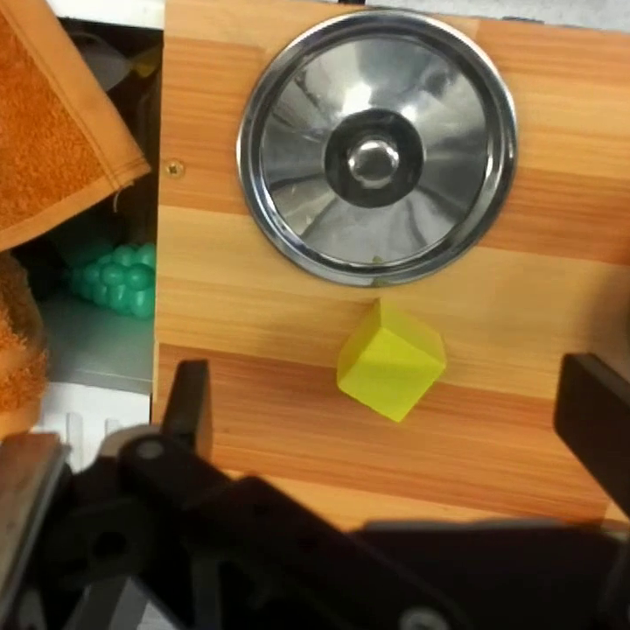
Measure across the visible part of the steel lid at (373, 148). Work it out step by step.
True span ≈ 10.0 cm
Opposite edges: (236, 148), (516, 148)
Span in the image = 516 - 236 = 280 px
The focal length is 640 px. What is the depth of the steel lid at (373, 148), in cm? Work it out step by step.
Distance = focal length × true span / span in the image = 640 × 10.0 / 280 = 22.9 cm
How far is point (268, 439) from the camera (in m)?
0.291
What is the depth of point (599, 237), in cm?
23.7
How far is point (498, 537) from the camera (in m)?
0.090
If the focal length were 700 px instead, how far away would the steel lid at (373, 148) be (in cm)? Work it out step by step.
Distance = focal length × true span / span in the image = 700 × 10.0 / 280 = 25.0 cm
